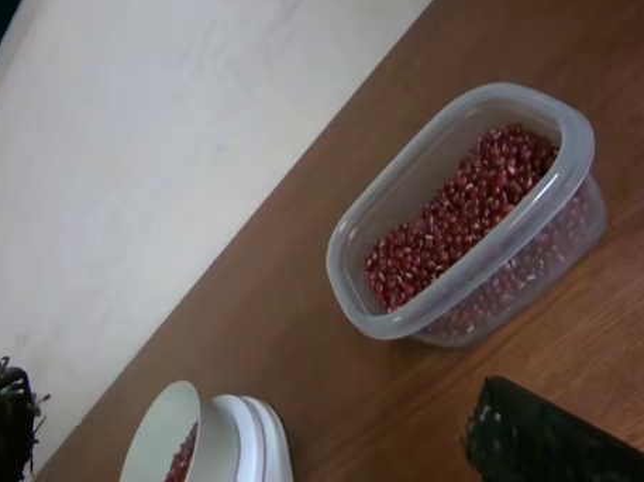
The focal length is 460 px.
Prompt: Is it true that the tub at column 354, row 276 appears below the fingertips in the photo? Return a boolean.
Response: False

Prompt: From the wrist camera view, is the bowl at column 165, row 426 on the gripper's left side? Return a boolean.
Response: True

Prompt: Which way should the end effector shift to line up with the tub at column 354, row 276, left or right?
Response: Right

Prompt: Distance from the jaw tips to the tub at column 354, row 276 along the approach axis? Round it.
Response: ~8 in

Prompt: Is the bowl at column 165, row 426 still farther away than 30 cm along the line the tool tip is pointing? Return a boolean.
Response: False

